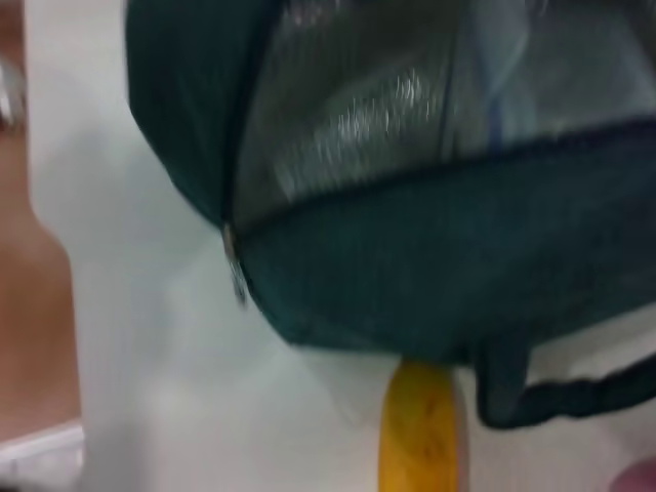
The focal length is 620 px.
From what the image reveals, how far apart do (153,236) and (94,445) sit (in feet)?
0.389

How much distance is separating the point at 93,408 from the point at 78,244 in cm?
10.0

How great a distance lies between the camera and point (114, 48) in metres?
0.444

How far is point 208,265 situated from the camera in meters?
0.353

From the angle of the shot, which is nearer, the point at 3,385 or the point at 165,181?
the point at 165,181

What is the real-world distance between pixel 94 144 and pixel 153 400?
18.4 centimetres

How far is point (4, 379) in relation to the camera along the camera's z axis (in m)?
1.010

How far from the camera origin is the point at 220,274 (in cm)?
35.0

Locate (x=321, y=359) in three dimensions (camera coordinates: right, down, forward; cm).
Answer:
(-0.7, 5.8, 32.2)

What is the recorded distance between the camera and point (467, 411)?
296 millimetres

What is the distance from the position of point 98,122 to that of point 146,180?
0.065 meters

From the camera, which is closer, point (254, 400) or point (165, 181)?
point (254, 400)

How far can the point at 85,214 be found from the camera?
0.379 metres

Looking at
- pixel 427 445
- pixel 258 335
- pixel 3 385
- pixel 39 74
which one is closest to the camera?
pixel 427 445

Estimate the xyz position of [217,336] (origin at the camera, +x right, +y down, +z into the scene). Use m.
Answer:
(-0.063, 0.048, 0.332)

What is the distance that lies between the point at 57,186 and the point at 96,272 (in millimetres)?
75

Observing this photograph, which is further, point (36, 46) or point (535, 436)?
point (36, 46)

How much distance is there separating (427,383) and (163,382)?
13.7 cm

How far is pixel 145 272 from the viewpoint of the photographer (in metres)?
0.355

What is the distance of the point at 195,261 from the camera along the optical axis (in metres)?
0.355

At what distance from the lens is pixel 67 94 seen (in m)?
0.434

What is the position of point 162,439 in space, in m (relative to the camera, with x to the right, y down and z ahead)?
(-0.086, 0.095, 0.310)

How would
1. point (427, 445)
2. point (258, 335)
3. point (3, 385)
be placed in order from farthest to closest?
point (3, 385)
point (258, 335)
point (427, 445)
